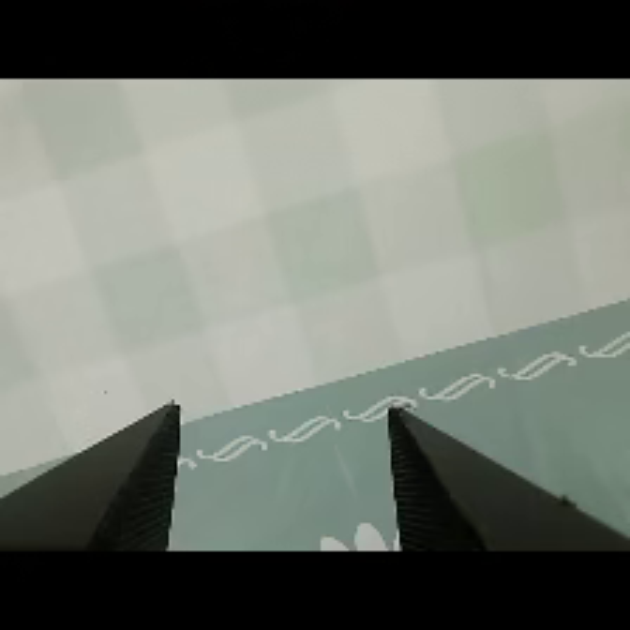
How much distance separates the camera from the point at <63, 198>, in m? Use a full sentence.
From the lens, the point at <63, 198> is about 0.281 m away.
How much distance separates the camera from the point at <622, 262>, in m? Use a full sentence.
From the lens, the point at <622, 262> is about 0.277 m away.
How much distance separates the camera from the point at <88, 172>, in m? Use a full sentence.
From the lens, the point at <88, 172> is about 0.278 m away.
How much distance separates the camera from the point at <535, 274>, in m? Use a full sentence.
From the lens, the point at <535, 274> is about 0.279 m away.
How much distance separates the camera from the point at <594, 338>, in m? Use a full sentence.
From the lens, the point at <594, 338> is about 0.285 m away.
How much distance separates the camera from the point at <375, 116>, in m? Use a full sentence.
From the lens, the point at <375, 116> is about 0.267 m away.
